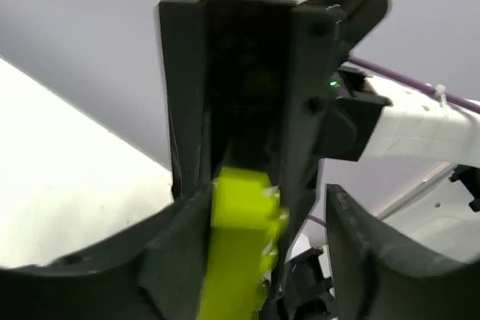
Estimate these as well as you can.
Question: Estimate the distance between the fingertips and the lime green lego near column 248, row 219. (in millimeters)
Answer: 20 mm.

